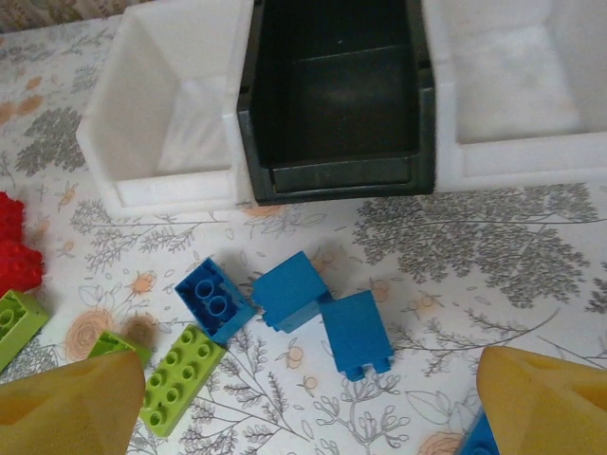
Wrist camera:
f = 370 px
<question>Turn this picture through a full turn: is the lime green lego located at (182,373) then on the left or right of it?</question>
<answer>left</answer>
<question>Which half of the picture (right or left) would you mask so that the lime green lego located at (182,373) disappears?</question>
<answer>left</answer>
